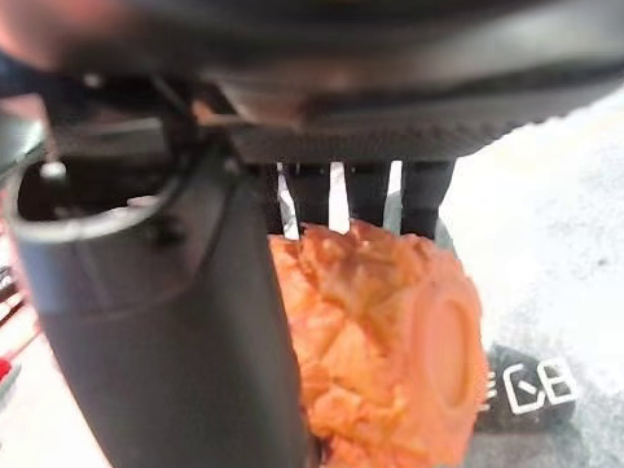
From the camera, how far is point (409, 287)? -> 8.9 cm
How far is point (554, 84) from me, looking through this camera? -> 4.8 cm
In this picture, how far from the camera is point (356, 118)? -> 5.5 cm
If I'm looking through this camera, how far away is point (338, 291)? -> 9.1 cm
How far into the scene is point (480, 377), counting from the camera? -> 9.6 cm
